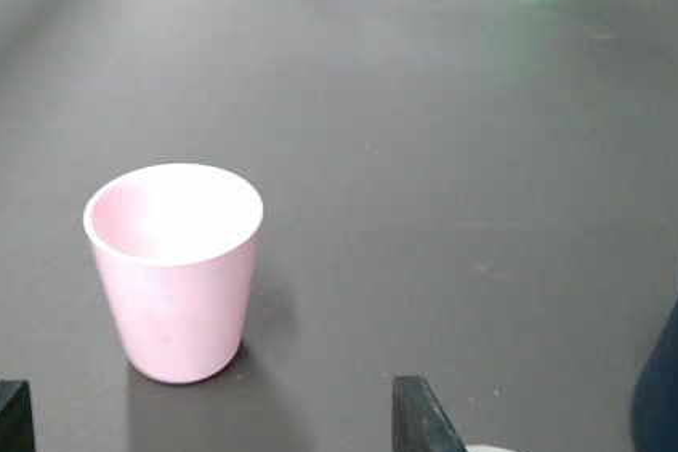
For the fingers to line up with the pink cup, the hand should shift 0.030 metres to the left.
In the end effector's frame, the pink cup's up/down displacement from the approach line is 0.029 metres up.
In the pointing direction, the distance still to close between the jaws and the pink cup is 0.145 metres.
